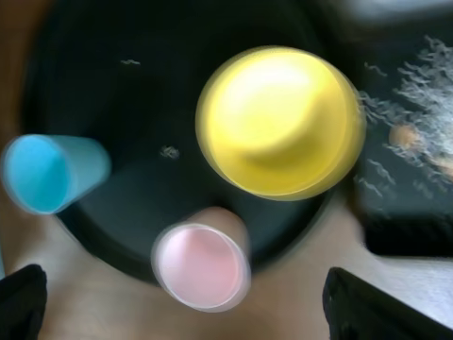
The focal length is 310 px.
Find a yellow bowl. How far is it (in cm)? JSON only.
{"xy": [281, 122], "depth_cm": 29.0}
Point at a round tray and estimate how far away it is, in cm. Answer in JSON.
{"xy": [127, 56], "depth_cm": 33.0}
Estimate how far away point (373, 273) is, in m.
0.298
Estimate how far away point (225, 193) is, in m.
0.325
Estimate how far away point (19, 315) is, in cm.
8.1
